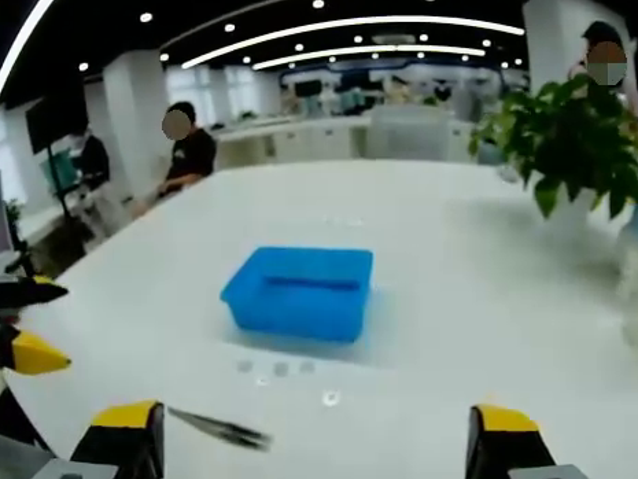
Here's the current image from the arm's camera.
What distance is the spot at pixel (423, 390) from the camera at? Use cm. About 25 cm.
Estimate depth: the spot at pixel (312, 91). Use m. 4.81 m or so.
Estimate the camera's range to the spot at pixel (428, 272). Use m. The camera is 0.42 m from the spot at pixel (428, 272).
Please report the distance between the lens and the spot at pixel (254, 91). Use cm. It's 516 cm away.
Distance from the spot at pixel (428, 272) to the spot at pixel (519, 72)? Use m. The distance is about 5.90 m.
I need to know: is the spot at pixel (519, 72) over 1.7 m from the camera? yes
